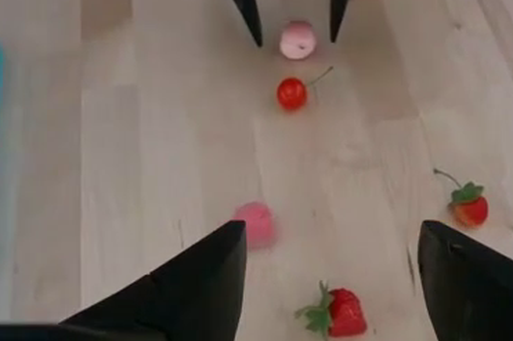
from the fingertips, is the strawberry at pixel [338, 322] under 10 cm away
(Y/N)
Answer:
N
